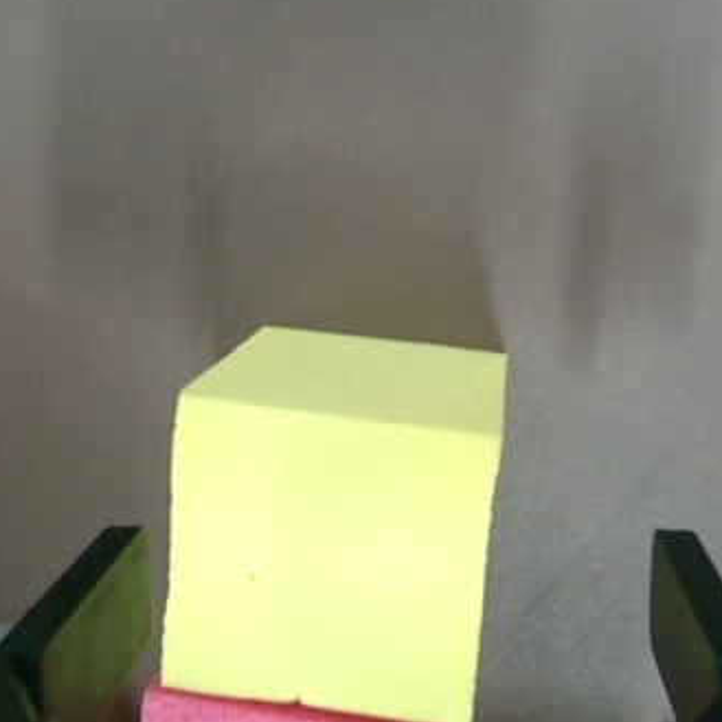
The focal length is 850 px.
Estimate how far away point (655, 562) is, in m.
0.147
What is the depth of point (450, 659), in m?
0.162
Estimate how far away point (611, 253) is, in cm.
20.8
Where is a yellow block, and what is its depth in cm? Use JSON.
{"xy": [339, 457], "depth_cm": 15.5}
